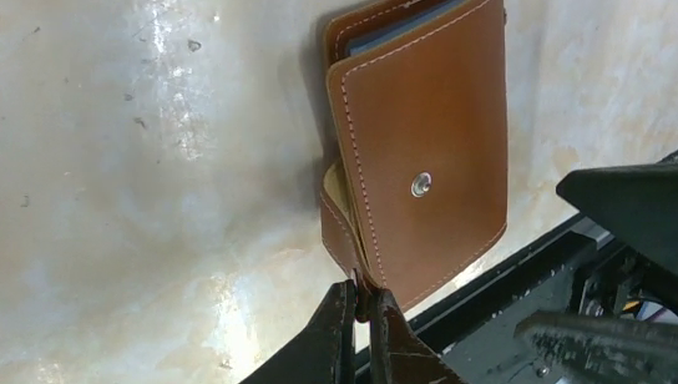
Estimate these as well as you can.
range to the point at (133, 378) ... 16 centimetres
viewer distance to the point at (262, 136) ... 16 centimetres
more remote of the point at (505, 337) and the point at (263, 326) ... The point at (505, 337)
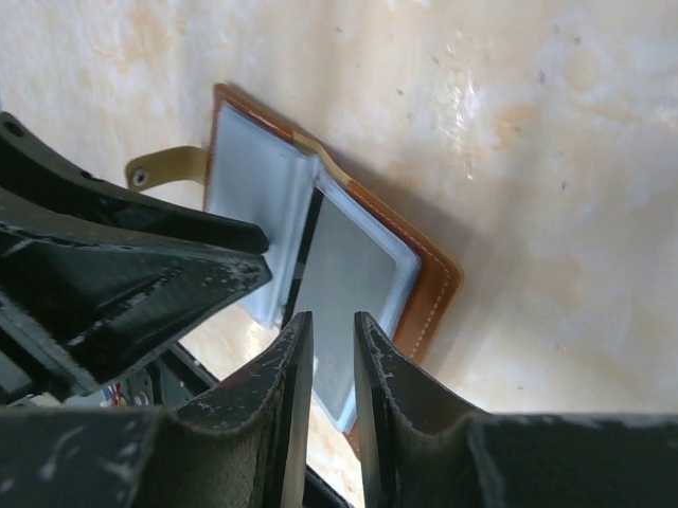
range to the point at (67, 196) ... 19 centimetres
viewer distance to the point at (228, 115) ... 21 centimetres
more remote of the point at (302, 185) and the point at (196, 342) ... The point at (196, 342)
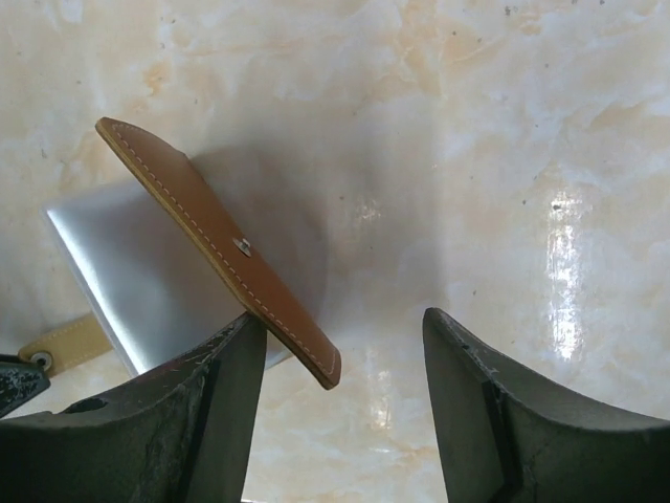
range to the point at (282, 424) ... 22 centimetres
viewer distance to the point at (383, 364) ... 20 centimetres
